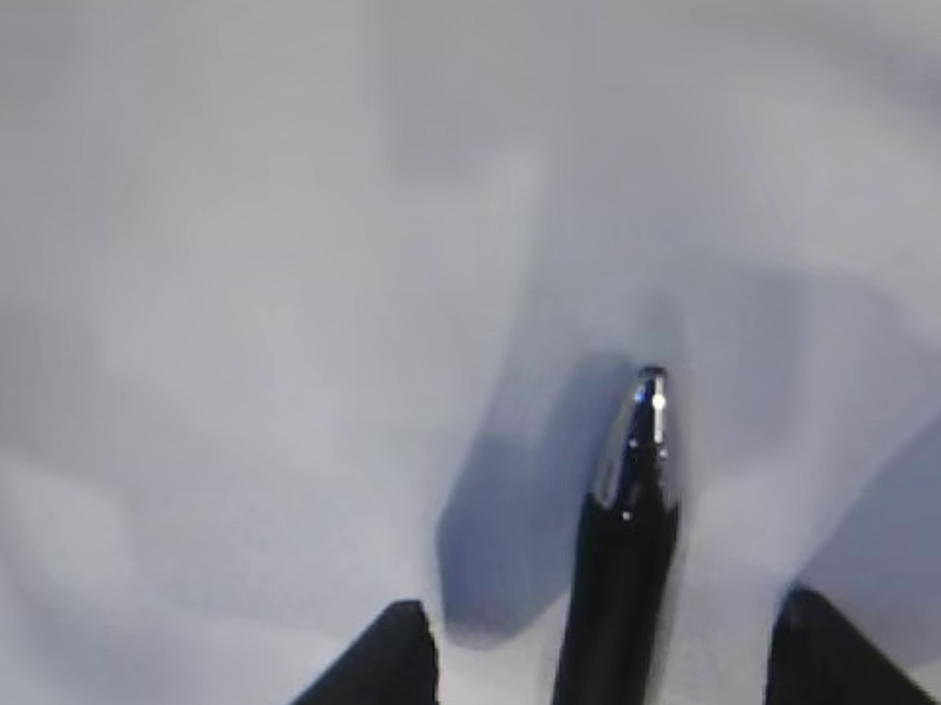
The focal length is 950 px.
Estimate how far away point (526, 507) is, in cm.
11.9
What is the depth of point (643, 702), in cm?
12.9
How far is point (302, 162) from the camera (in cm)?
10.5
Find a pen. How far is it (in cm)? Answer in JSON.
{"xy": [628, 524], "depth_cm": 10.7}
